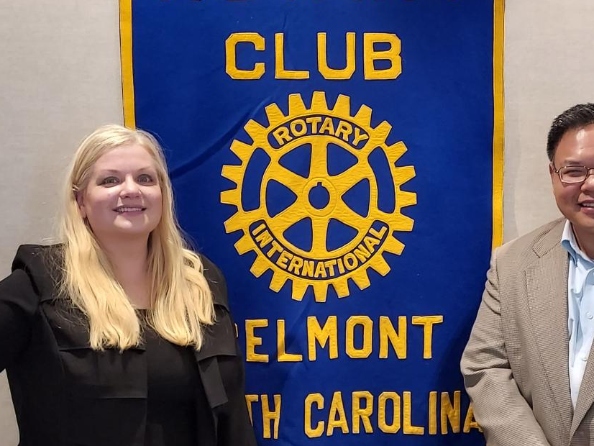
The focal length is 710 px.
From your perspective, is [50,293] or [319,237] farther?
[319,237]

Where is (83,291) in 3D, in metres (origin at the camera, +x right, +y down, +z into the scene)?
(-0.47, 0.15, 1.57)

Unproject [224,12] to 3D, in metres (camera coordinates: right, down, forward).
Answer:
(-0.20, -0.57, 1.97)

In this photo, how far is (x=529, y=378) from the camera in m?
1.64

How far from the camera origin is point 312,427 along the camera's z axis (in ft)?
6.49

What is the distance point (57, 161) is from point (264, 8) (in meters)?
0.71

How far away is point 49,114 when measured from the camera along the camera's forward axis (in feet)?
6.59

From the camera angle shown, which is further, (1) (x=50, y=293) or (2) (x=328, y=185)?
(2) (x=328, y=185)

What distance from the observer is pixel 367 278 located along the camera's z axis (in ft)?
6.50

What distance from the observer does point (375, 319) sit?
1.99m

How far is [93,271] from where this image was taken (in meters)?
1.60

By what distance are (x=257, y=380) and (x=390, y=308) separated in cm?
43

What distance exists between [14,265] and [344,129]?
0.92 meters

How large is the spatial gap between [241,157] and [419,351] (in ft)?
2.44

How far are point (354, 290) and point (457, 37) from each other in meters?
0.76

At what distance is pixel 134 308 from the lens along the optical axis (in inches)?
63.7

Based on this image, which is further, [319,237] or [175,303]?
[319,237]

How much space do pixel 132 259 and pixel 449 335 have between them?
906mm

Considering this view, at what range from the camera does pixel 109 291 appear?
5.21ft

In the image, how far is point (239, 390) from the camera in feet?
5.67

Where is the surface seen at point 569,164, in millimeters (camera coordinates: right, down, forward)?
(632, -136, 1616)
